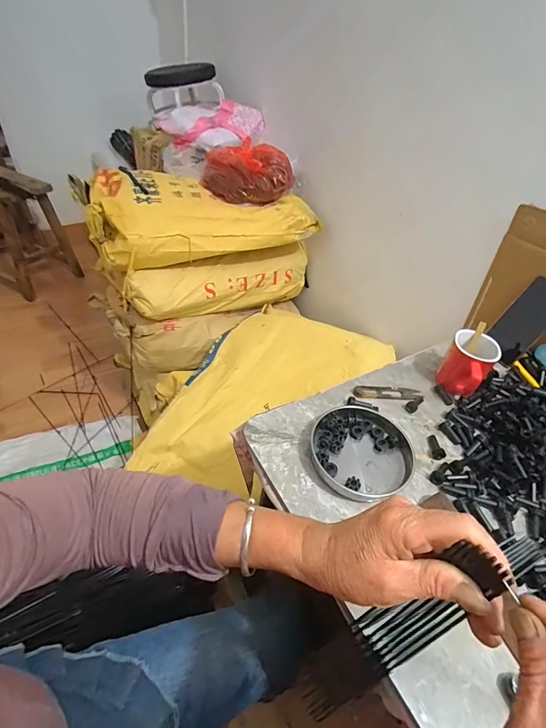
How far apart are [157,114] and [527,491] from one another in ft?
6.482

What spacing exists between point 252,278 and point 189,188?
12.87 inches

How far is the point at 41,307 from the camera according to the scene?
2.159 m

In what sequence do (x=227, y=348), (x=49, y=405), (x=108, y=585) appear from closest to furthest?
(x=108, y=585)
(x=227, y=348)
(x=49, y=405)

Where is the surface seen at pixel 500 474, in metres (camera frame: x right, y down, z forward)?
(0.316, 0.152, 0.507)

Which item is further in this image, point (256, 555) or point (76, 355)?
point (76, 355)

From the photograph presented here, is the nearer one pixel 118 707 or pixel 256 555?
pixel 256 555

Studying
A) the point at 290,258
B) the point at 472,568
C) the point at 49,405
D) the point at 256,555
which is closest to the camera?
the point at 472,568

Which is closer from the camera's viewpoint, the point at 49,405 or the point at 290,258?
the point at 290,258

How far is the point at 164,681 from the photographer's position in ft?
1.603

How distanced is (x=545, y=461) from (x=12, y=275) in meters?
2.674

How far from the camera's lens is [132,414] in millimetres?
1559

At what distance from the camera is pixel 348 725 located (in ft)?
3.067

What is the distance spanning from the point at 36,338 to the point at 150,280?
1224mm

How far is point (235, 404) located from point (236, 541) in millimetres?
785

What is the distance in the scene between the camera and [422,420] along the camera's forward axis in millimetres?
592

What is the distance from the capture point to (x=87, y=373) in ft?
5.712

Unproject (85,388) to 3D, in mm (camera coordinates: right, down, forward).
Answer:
(-829, 106, 1683)

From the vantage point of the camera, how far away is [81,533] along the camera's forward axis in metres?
0.310

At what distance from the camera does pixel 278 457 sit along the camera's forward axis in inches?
20.25

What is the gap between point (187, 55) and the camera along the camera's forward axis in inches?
80.59

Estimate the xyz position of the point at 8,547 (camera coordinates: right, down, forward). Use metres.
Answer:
(-0.171, 0.119, 0.249)

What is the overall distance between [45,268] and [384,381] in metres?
2.503
